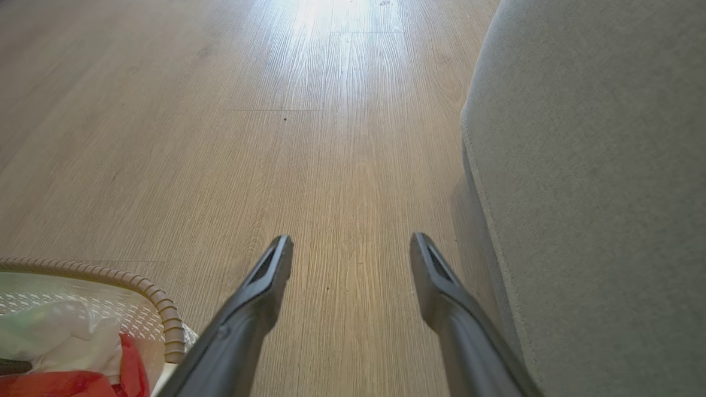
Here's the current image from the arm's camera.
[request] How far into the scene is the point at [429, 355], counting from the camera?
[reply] Along the camera's viewing axis, the point at [429, 355] is 316 millimeters out.
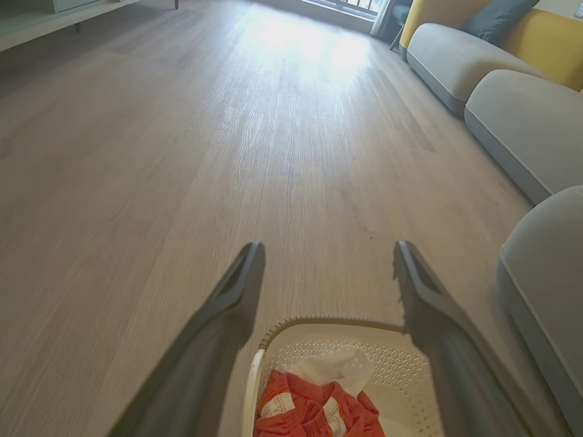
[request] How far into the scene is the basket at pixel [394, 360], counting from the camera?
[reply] Along the camera's viewing axis, the basket at pixel [394, 360] is 502 millimeters out.
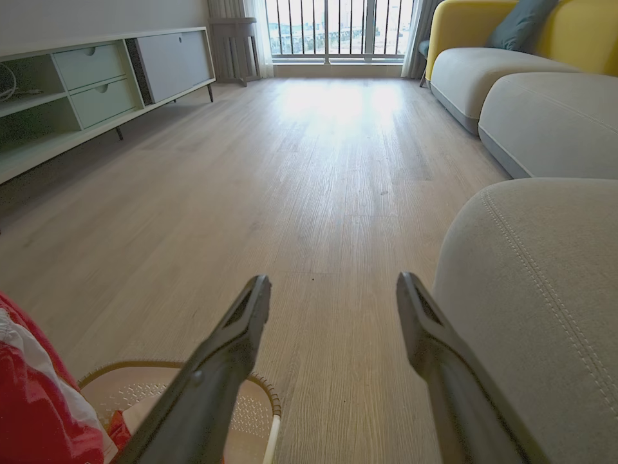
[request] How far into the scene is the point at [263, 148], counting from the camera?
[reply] Along the camera's viewing axis, the point at [263, 148] is 1644 millimeters out.
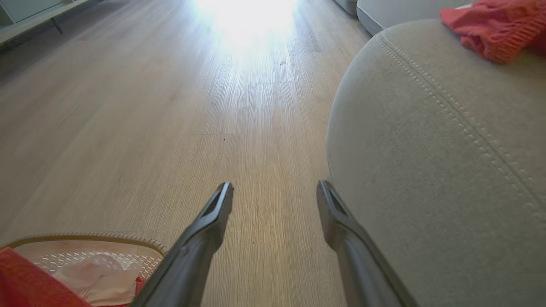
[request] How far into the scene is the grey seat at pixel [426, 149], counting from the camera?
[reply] Along the camera's viewing axis, the grey seat at pixel [426, 149] is 179 millimeters out.
